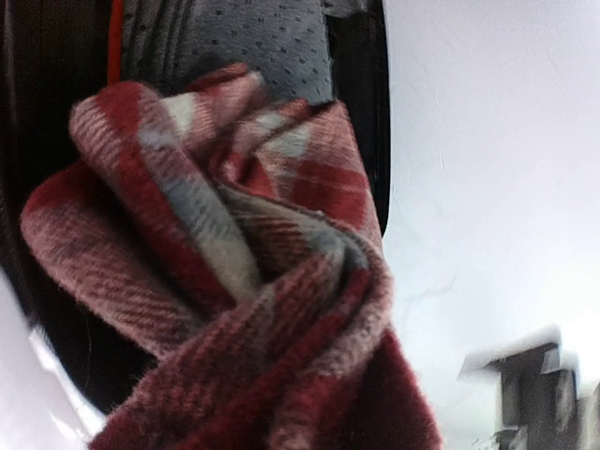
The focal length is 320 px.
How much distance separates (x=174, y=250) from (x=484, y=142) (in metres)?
0.46

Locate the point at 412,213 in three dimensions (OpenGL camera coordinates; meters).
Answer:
(0.191, 0.011, -0.484)

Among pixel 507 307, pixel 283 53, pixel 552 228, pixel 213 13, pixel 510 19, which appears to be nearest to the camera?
pixel 213 13

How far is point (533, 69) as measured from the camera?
1.065 ft

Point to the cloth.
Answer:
(234, 281)

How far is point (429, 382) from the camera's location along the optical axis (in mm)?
565

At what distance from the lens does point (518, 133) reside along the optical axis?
0.37 metres

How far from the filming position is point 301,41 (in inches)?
10.55

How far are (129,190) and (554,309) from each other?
60.7 centimetres

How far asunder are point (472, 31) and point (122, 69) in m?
0.45

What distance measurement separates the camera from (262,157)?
0.13m

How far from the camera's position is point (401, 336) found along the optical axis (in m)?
0.56

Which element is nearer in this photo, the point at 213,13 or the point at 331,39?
the point at 213,13

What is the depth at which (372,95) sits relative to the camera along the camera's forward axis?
0.39 metres

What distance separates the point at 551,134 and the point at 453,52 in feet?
0.61

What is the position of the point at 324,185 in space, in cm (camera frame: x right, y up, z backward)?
(1.3, 1.4, -13.1)

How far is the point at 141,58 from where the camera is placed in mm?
149

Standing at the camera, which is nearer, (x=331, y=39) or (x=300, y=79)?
(x=300, y=79)
